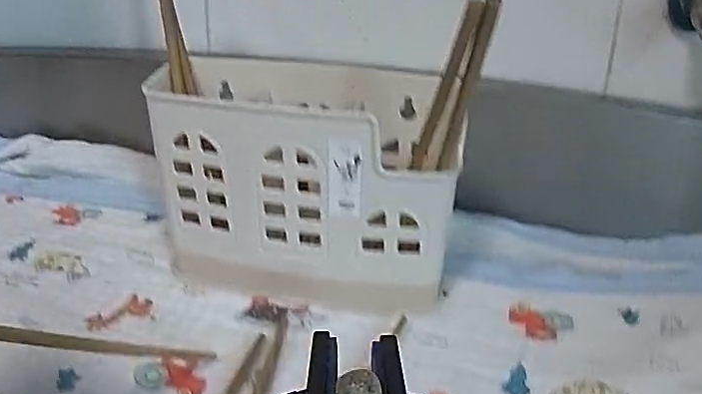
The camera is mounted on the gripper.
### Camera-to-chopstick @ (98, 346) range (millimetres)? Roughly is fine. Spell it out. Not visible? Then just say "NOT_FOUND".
Three hundred sixty-three millimetres.

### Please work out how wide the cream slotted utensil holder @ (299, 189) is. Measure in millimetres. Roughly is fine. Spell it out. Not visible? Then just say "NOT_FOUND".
One hundred eighty-six millimetres.

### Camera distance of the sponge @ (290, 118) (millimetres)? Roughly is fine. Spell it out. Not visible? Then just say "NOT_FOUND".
NOT_FOUND

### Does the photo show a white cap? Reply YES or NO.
NO.

